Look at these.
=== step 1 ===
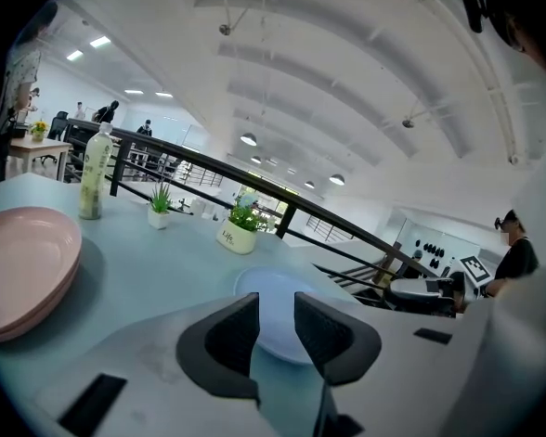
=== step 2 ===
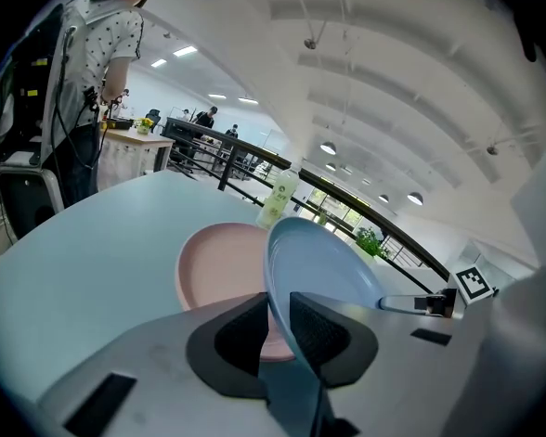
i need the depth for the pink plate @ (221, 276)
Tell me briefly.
Around 0.20 m.
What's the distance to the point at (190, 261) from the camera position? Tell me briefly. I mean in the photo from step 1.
Somewhere near 0.28 m.
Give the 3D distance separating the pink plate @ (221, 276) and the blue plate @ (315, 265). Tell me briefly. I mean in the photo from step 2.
About 0.14 m.
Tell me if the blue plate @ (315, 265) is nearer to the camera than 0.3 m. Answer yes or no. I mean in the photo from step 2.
Yes.
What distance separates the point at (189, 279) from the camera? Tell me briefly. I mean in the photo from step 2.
That's 0.16 m.
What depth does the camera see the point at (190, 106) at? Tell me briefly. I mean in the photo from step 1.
Estimated at 2.71 m.
